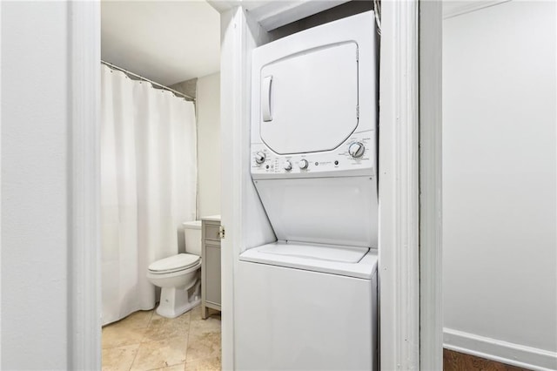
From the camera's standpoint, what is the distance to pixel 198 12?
203 centimetres

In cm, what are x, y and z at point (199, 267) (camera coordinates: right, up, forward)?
(-80, -83, 273)

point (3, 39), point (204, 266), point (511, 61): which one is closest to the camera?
point (3, 39)

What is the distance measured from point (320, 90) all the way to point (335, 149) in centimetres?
29

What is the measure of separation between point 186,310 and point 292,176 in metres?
2.07

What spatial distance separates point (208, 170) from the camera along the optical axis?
3.24 metres

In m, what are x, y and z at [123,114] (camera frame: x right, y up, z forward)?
(-1.46, 0.67, 2.54)

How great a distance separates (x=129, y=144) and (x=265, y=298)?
2.11 metres

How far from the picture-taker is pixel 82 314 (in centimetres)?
55

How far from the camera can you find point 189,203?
10.4 feet

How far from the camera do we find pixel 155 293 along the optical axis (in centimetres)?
279

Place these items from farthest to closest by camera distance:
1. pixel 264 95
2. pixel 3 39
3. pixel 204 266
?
pixel 204 266 → pixel 264 95 → pixel 3 39

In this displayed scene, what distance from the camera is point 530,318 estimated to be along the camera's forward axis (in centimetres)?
171

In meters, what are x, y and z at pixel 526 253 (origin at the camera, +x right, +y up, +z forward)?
(1.58, -0.44, 1.73)

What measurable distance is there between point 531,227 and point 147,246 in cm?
311

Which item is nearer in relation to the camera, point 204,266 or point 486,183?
point 486,183

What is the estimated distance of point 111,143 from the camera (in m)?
2.45

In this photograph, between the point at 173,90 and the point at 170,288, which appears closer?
the point at 170,288

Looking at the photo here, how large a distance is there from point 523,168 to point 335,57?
1490mm

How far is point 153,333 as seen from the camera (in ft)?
7.41

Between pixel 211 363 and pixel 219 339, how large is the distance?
1.01 feet

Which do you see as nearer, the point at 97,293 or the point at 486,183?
the point at 97,293

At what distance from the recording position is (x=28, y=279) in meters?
0.49
